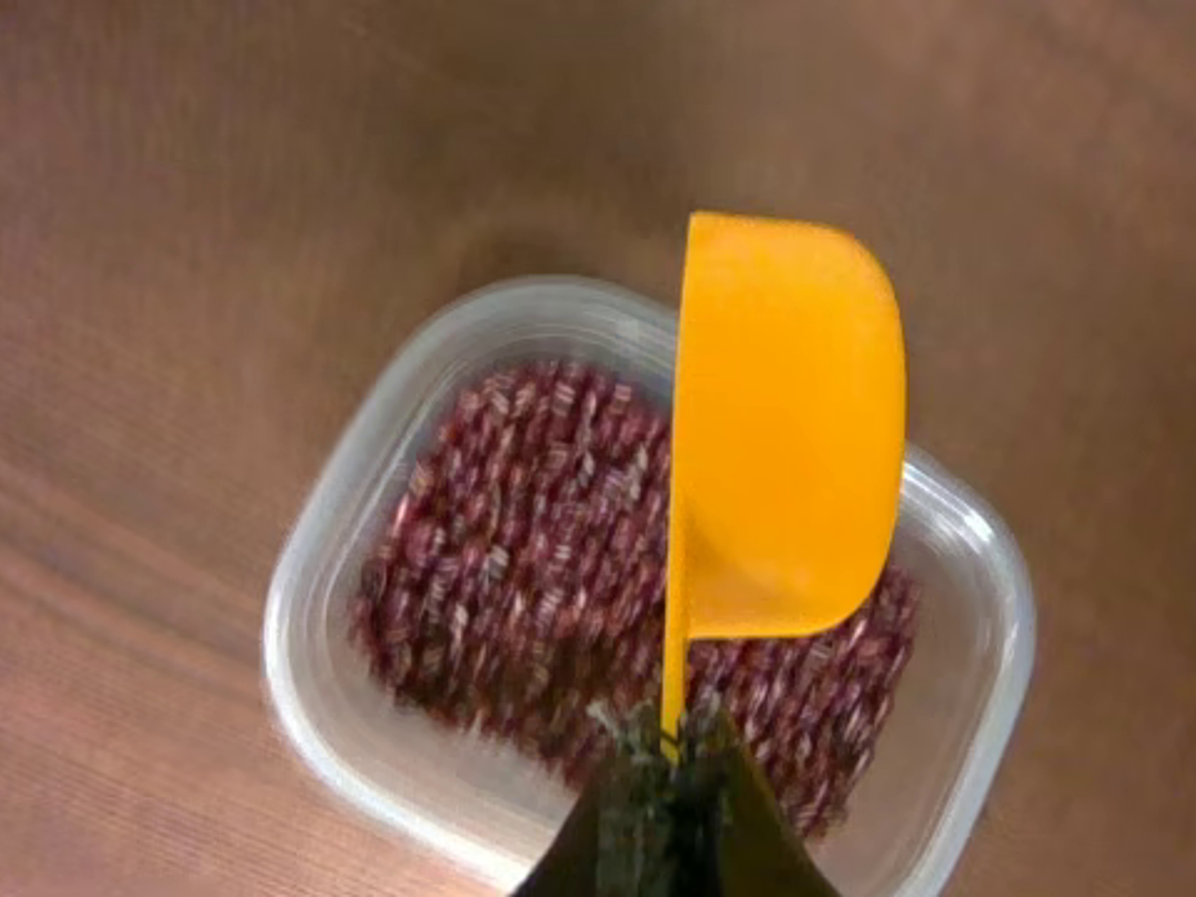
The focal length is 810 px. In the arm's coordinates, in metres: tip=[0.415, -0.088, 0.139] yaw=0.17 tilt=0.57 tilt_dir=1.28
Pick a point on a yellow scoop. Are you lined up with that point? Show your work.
Yellow scoop: pixel (791, 350)
Spot straight below the gripper: (571, 622)
Error right in the image ~ 0.013 m
Error up in the image ~ 0.047 m
Image right, in the arm's axes = (cos(yaw), sin(yaw)) = (cos(0.17), sin(0.17)) = (0.986, 0.169)
Image up, in the arm's axes = (-sin(yaw), cos(yaw)) = (-0.169, 0.986)
Move = error right * image right + error up * image up = 0.013 * (0.986, 0.169) + 0.047 * (-0.169, 0.986) = (0.005, 0.049) m
Goal = tip + move = (0.415, -0.088) + (0.005, 0.049) = (0.420, -0.039) m
Distance to move = sqrt(0.005**2 + 0.049**2) = 0.049 m
Lined up (within 0.02 m)? 0.049 >= 0.02, so no
